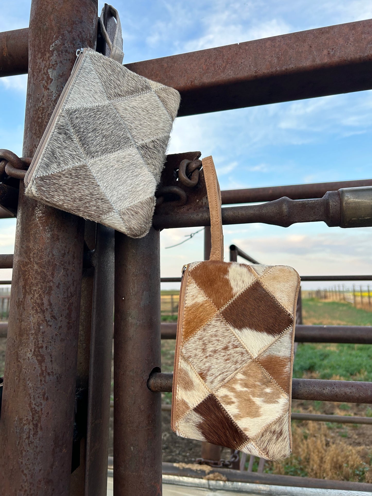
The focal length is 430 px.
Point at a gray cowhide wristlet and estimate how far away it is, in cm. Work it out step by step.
Location: (106, 142)
Edges: (94, 220), (116, 12)
Size in pixels = sqrt((116 - 94)**2 + (220 - 12)**2) = 209 px
True size ~ 25.6 cm
Distance = focal length * true size / size in pixels = 430 * 25.6 / 209 = 52.7 cm
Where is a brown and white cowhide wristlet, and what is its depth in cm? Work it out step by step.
Location: (235, 347)
Edges: (210, 156), (240, 449)
Size in pixels = sqrt((240 - 210)**2 + (449 - 156)**2) = 295 px
True size ~ 36.7 cm
Distance = focal length * true size / size in pixels = 430 * 36.7 / 295 = 53.5 cm
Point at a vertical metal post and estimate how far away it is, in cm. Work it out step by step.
Location: (137, 366)
Edges: (135, 495), (137, 239)
Size in pixels = sqrt((137 - 135)**2 + (495 - 239)**2) = 256 px
True size ~ 35.8 cm
Distance = focal length * true size / size in pixels = 430 * 35.8 / 256 = 60.1 cm
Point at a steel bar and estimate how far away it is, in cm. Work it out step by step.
Location: (263, 214)
Edges: (153, 223), (338, 208)
Size in pixels = sqrt((338 - 153)**2 + (223 - 208)**2) = 186 px
True size ~ 25.2 cm
Distance = focal length * true size / size in pixels = 430 * 25.2 / 186 = 58.3 cm
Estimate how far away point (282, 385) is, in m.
0.520
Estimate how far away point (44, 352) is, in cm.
52.3
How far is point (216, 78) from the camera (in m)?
0.624
